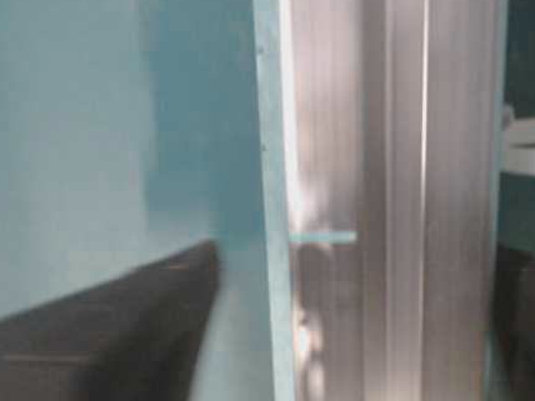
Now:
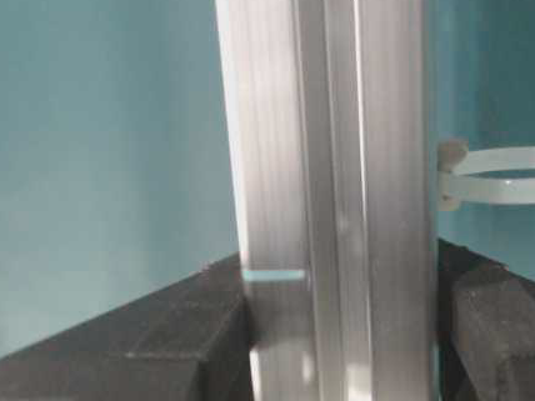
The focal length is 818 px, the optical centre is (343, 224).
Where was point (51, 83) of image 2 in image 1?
out of view
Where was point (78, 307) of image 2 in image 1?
out of view
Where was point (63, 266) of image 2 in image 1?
out of view
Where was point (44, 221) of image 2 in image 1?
out of view
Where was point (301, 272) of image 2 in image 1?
moved
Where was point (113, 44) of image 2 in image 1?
out of view
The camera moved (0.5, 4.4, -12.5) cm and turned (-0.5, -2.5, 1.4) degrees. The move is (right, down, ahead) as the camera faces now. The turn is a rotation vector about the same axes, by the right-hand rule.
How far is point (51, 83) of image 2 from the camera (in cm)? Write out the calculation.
Match in image 1: out of view, so can't triangulate
Depth ≈ 29.8 cm
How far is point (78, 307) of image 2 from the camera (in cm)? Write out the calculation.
Match in image 1: out of view, so can't triangulate
Depth ≈ 32.9 cm
